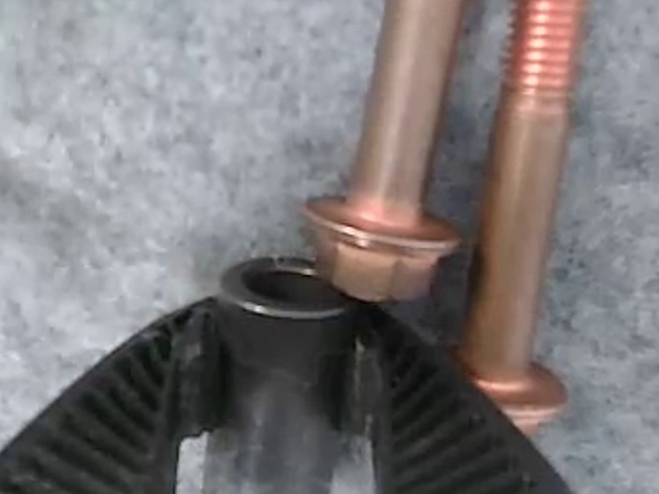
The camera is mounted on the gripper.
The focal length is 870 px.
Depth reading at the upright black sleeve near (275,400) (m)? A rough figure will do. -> Estimated at 0.12 m.
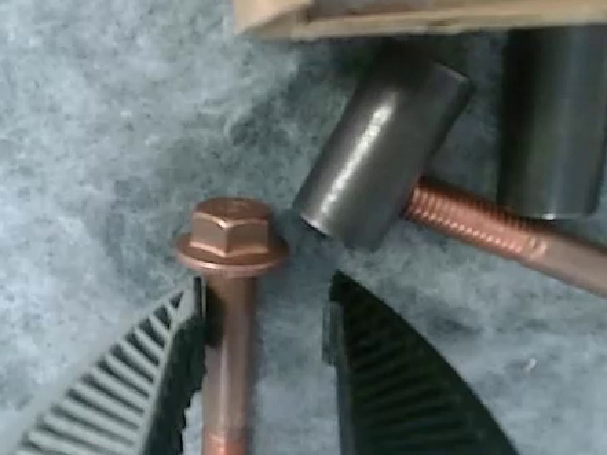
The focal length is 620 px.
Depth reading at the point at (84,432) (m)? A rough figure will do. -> Estimated at 0.08 m.
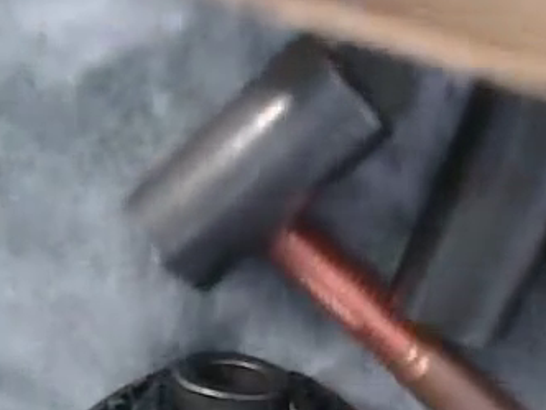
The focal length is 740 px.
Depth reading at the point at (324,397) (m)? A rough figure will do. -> Estimated at 0.12 m.
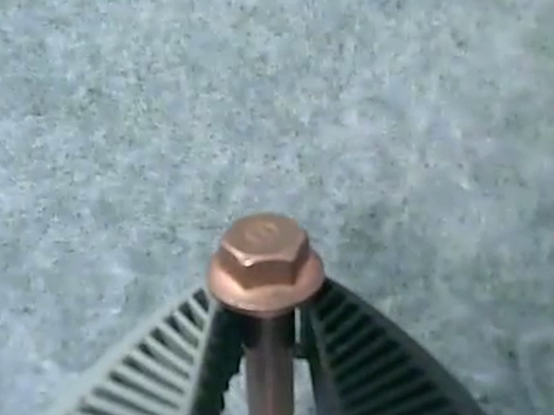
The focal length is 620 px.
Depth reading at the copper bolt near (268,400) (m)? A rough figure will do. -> Estimated at 0.12 m.
